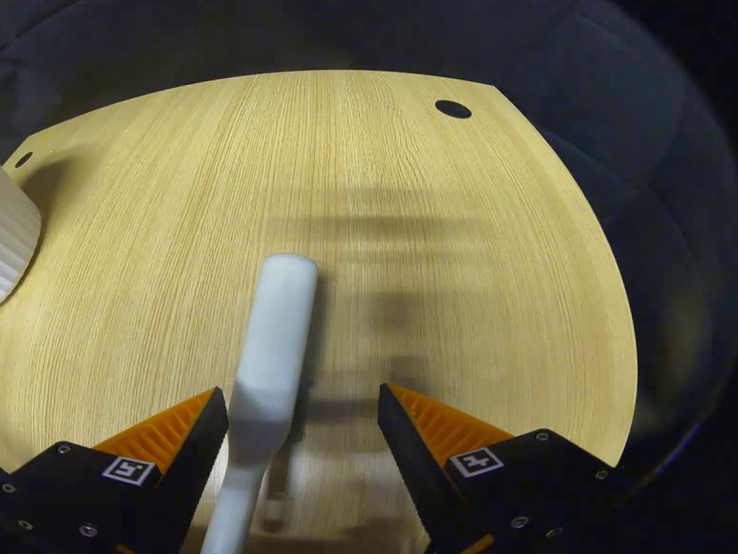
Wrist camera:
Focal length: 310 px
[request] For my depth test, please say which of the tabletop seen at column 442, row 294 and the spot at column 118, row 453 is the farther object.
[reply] the tabletop seen at column 442, row 294
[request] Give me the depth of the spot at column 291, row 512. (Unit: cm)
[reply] 14.4 cm
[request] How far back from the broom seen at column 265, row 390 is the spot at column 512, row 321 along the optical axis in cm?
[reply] 8.7 cm
